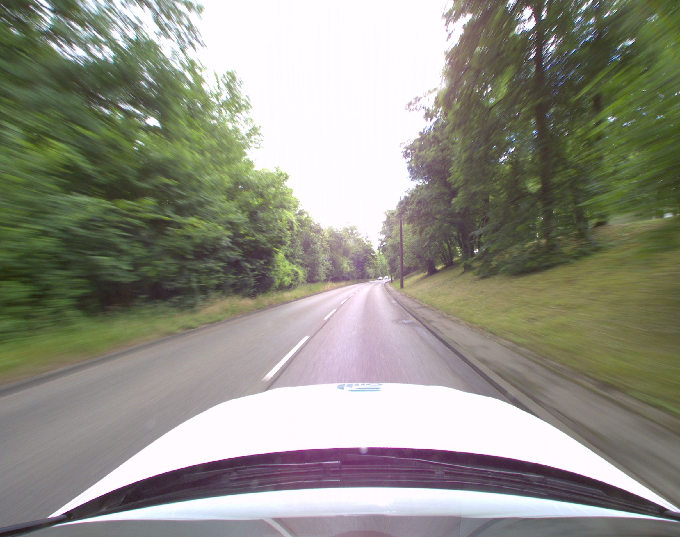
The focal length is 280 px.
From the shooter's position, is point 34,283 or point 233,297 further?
point 233,297

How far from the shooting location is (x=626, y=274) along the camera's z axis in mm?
6497

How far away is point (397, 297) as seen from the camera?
18.8 meters

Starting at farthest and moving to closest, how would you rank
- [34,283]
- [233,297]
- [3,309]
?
[233,297]
[34,283]
[3,309]

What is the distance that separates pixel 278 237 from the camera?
16181 mm

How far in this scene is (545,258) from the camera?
10.1 metres

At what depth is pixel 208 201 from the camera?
9354 mm

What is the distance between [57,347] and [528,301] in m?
10.7

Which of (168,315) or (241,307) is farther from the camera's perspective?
(241,307)

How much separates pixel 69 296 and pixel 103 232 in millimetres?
1596

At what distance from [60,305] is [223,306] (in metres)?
5.15

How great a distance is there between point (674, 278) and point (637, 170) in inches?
144

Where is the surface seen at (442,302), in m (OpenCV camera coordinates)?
(4.51, 1.49, 12.02)

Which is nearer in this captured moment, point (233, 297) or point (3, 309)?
point (3, 309)

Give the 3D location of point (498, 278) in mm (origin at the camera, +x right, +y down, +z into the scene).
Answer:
(7002, 459, 12054)

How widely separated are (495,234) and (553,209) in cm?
296

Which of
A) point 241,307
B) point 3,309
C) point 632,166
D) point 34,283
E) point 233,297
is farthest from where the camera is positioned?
point 233,297

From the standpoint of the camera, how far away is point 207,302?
36.5ft

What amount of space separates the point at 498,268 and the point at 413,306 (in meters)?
4.37

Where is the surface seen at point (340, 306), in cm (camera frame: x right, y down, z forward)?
(5, 198, 1471)

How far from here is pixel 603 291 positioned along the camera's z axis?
622cm

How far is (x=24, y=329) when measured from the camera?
19.2 ft

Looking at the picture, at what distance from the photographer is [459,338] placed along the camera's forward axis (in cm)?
612
